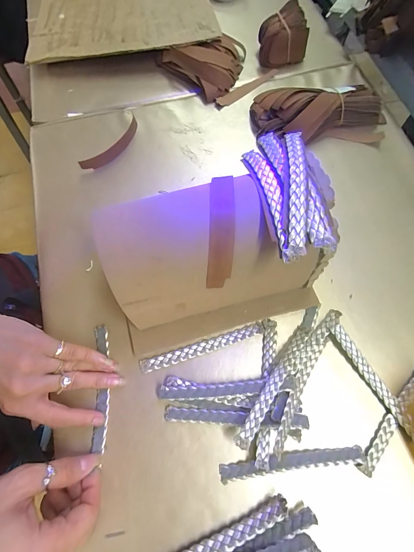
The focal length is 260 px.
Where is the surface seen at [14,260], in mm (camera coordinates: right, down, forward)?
(-274, -22, 368)

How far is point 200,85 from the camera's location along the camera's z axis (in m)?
0.395

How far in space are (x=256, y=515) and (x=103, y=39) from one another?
0.648m

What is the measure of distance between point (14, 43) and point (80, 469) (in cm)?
100.5

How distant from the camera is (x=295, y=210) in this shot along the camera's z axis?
20.2 centimetres

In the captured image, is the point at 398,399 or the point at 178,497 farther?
the point at 398,399

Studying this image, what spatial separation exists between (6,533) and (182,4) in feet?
2.225

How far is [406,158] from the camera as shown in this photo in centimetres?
36.2

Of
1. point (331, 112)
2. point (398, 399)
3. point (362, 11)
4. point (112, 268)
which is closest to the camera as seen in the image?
point (112, 268)

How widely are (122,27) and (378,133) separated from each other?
430 millimetres

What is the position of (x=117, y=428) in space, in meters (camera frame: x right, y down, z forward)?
(-0.090, 0.152, 0.263)

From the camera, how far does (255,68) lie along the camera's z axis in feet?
1.401

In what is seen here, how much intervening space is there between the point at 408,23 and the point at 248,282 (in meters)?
0.401

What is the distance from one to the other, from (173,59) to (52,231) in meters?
0.315

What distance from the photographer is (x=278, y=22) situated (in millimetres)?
388

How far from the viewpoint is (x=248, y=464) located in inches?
9.79

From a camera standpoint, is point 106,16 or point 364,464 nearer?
point 364,464

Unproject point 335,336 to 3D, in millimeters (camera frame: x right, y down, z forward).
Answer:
(135, 64, 286)

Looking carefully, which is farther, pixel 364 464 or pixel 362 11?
pixel 362 11

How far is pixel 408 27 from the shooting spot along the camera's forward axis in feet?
1.124

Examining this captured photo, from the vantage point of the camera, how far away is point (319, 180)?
8.81 inches

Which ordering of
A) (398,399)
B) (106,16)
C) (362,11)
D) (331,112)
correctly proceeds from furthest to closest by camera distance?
(106,16)
(362,11)
(331,112)
(398,399)

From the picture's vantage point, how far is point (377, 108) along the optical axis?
358 millimetres
